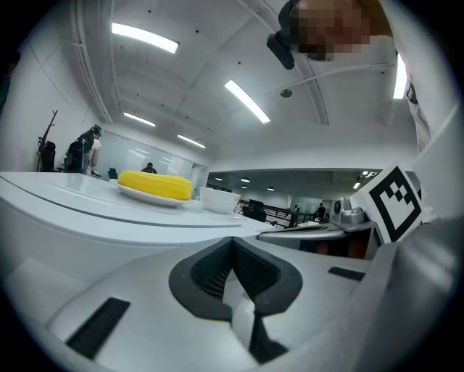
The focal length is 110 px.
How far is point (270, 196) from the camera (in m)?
4.844
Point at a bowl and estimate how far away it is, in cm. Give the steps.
Position in the image: (214, 200)
Endpoints: (200, 197), (236, 205)
Size in pixels = sqrt((236 - 200)^2 + (205 - 197)^2) = 37 px
Physical size: about 7.4 cm
Distance from the camera = focal length * physical size / size in pixels = 110 * 7.4 / 37 = 22.0 cm
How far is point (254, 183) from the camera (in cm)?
533.7
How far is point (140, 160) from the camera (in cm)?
381.8
